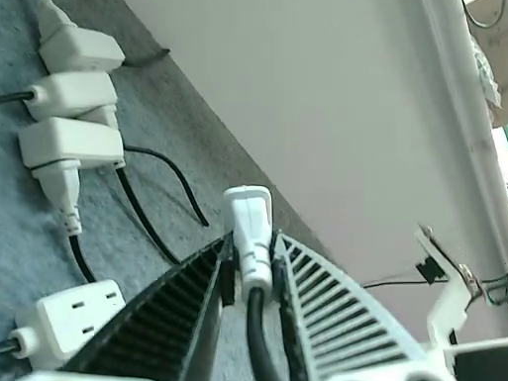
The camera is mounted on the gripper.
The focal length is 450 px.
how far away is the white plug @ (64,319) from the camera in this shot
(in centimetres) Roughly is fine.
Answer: 19 centimetres, roughly.
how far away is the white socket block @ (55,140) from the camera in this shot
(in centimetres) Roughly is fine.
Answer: 23 centimetres, roughly.
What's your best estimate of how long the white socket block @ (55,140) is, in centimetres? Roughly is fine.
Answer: My estimate is 5 centimetres.
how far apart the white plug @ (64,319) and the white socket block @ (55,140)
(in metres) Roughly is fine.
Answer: Looks like 0.09 metres.
